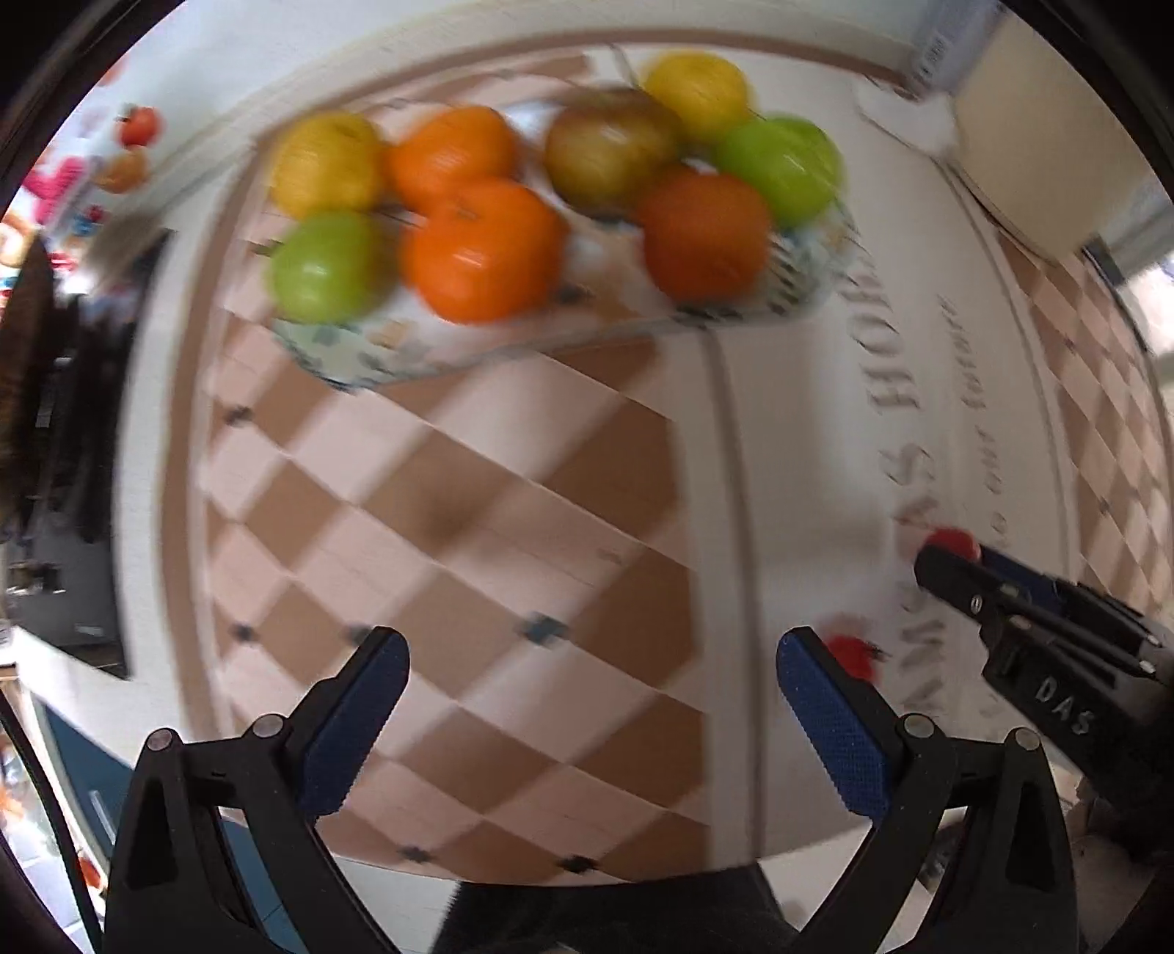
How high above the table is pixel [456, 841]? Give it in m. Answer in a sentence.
It's 0.000 meters up.

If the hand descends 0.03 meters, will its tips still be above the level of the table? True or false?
True

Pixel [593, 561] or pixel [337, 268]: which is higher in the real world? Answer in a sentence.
Pixel [337, 268] is higher.

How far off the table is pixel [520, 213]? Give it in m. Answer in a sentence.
Its height is 0.053 meters.

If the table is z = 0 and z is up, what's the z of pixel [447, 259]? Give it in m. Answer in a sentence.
Its height is 0.053 meters.

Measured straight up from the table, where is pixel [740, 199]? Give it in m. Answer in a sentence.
Its height is 0.058 meters.

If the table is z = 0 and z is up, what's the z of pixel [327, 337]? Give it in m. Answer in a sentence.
It's 0.018 meters up.

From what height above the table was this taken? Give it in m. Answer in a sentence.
It's 0.177 meters up.

